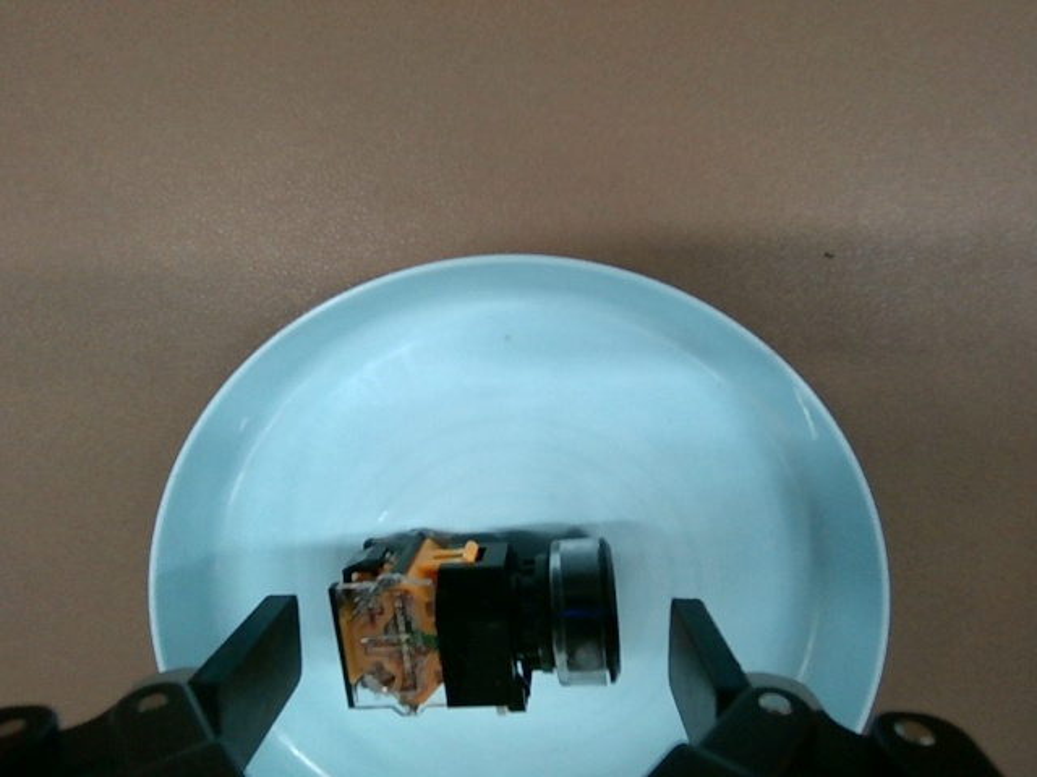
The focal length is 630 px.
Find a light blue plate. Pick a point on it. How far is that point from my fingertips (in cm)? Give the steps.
Where the fingertips would meet: pixel (484, 632), depth ~ 16.4 cm
Light blue plate: pixel (488, 392), depth ~ 16.3 cm
Forward = object depth - fingertip depth = 16.3 - 16.4 = -0.1 cm
Right of the fingertips ~ 0.1 cm
Down from the fingertips ~ -6.3 cm
Distance = sqrt(forward**2 + right**2 + down**2) = sqrt((-0.1)**2 + 0.1**2 + (-6.3)**2) = 6.3 cm
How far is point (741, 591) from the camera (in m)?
0.169
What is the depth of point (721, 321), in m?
0.142
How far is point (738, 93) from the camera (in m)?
0.154
